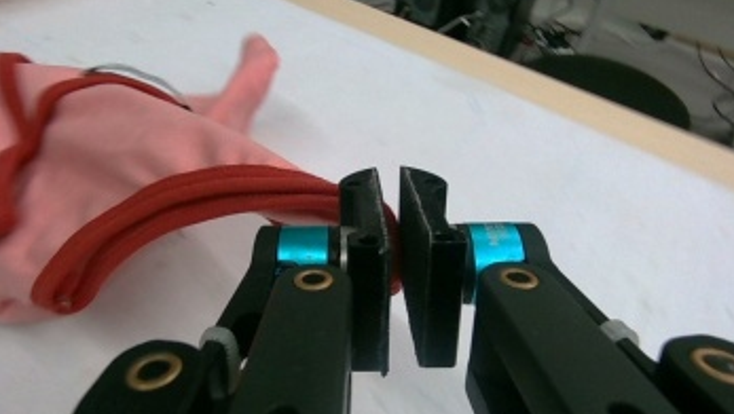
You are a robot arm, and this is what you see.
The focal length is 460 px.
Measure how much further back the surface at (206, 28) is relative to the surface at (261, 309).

31.9 centimetres

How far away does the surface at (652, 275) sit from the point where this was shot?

25.7 centimetres

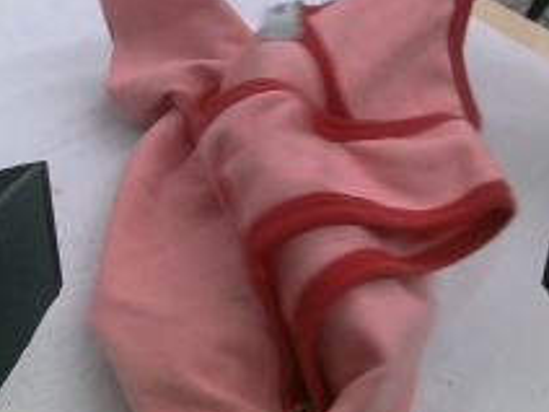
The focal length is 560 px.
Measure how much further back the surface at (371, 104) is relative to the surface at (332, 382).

5.5 centimetres

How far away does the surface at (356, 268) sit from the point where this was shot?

17.6 centimetres

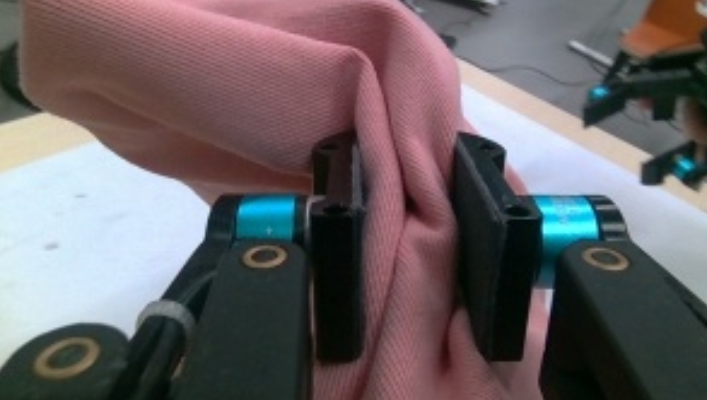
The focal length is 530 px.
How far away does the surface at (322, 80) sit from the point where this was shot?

10.5 centimetres

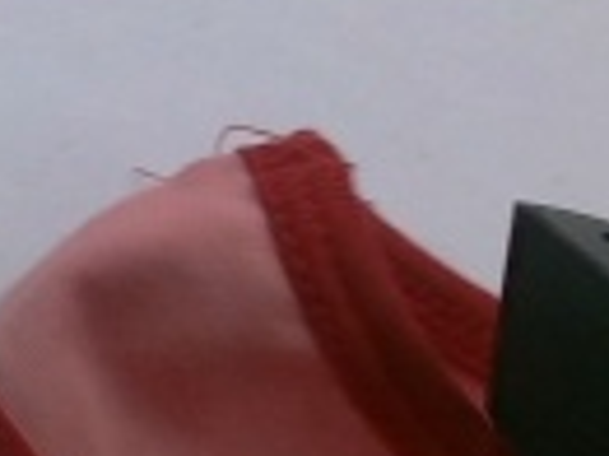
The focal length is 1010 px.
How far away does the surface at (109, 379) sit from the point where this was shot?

9.5 centimetres

